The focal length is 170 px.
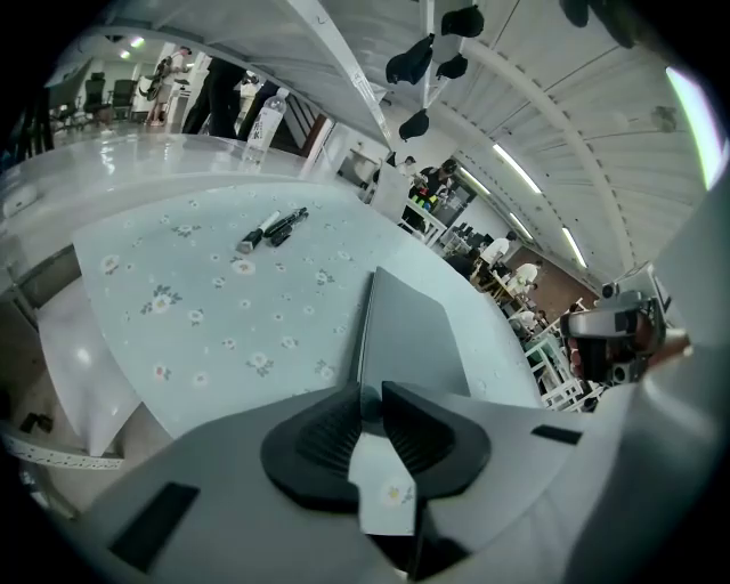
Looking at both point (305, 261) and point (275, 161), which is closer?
point (305, 261)

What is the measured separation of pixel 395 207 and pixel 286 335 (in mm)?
1421

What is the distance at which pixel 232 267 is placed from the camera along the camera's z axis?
0.131m

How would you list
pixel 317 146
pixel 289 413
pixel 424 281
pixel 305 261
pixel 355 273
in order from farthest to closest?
pixel 317 146 > pixel 424 281 > pixel 355 273 > pixel 305 261 > pixel 289 413

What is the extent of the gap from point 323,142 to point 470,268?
8.592 ft

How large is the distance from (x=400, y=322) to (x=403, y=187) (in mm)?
1439

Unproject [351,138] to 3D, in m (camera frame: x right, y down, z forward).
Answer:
(-0.138, -1.423, 1.247)

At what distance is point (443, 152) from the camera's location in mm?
3242

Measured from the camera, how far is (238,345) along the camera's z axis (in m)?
0.097

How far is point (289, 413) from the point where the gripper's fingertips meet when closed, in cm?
6.2

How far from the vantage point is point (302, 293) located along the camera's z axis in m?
0.161

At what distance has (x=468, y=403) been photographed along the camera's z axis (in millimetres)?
63

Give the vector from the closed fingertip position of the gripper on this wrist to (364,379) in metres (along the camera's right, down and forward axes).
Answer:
(-0.010, 0.012, 0.013)

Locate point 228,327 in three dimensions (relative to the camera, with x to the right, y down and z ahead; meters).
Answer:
(-0.096, 0.024, 0.100)

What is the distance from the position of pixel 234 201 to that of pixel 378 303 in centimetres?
23.7

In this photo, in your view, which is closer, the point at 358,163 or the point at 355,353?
the point at 355,353

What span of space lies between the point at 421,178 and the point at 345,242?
206.5 centimetres

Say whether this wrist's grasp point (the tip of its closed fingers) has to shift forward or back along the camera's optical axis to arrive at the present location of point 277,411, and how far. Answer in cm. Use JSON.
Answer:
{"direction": "back", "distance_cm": 4.2}

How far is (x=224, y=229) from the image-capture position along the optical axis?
0.148m

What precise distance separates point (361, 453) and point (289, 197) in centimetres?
37.1

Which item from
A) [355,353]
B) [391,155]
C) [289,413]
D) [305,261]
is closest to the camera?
[289,413]

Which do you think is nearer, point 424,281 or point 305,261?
point 305,261

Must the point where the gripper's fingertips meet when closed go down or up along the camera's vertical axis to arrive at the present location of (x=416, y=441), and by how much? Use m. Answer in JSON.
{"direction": "down", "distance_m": 0.021}

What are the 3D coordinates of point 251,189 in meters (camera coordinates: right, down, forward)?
(-0.180, -0.163, 0.213)

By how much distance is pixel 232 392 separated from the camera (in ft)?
0.251

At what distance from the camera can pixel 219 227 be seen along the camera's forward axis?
146mm

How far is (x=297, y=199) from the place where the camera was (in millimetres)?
294
